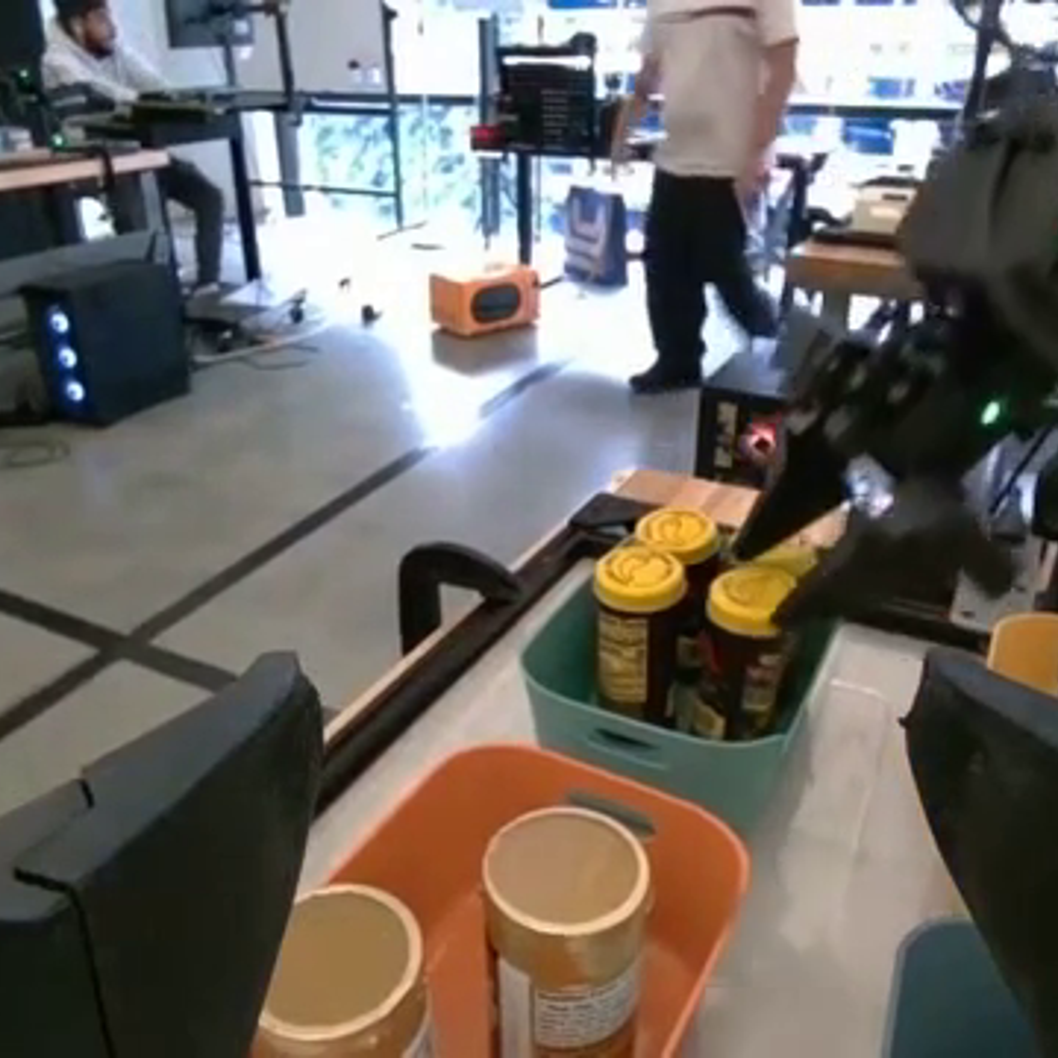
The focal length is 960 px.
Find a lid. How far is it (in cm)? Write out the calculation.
Position in the image: (639, 571)
Edge pixels: (595, 578), (683, 578)
Size in the image = 683 − 595 = 88 px
Real size ≈ 4.8 cm
Depth = focal length × real size / size in the image = 960 × 4.8 / 88 = 52.4 cm
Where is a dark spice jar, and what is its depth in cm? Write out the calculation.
Position in the image: (742, 642)
Edge pixels: (703, 647), (784, 660)
Size in the image = √((784 − 703)² + (660 − 647)²) = 82 px
Real size ≈ 4.4 cm
Depth = focal length × real size / size in the image = 960 × 4.4 / 82 = 51.5 cm
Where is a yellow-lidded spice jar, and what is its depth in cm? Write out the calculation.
Position in the image: (565, 862)
Edge pixels: (489, 933), (645, 933)
Size in the image = 645 − 489 = 156 px
Real size ≈ 5.3 cm
Depth = focal length × real size / size in the image = 960 × 5.3 / 156 = 32.6 cm
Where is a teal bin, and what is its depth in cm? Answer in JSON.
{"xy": [724, 777], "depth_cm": 45.5}
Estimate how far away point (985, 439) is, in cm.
41.9
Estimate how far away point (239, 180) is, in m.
4.239
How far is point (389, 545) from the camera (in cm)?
256.0
